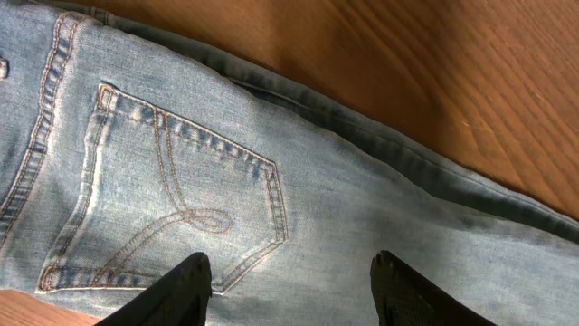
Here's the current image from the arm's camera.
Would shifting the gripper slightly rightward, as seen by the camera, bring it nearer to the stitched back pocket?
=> no
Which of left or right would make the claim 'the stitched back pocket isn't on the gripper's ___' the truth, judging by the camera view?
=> right
